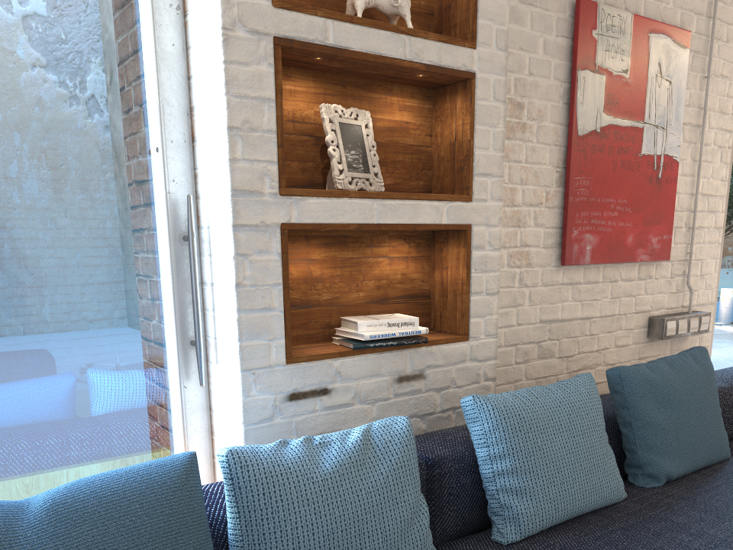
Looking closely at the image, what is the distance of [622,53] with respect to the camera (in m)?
2.79

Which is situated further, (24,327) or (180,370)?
(180,370)

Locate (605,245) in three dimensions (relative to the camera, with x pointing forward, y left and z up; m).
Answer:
(2.81, -0.99, 0.11)

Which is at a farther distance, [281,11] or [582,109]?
[582,109]

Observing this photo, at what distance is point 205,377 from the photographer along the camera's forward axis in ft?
6.16

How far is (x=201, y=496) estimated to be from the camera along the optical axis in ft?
4.28

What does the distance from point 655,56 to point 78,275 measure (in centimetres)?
241

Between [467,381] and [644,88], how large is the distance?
1.51m

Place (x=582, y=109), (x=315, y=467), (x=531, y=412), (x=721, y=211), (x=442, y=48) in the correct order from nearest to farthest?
1. (x=315, y=467)
2. (x=531, y=412)
3. (x=442, y=48)
4. (x=582, y=109)
5. (x=721, y=211)

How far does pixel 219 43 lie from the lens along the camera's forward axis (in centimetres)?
168

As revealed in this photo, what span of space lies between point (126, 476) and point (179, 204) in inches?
32.2

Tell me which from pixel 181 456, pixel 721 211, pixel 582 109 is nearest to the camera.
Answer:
pixel 181 456

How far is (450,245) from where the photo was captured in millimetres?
2230

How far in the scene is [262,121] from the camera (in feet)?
5.70

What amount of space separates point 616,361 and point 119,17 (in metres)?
2.33

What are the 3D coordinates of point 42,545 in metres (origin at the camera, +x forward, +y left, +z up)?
(1.09, 0.56, -0.46)

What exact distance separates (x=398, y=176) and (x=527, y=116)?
2.09 ft

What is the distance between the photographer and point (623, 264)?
2.95 m

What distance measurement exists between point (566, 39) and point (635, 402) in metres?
1.37

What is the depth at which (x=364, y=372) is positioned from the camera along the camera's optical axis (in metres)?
1.95

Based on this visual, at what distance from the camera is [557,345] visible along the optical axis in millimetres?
2729

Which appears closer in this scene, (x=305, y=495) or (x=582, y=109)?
(x=305, y=495)

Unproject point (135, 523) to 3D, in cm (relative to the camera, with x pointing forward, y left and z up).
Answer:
(118, 43, -46)
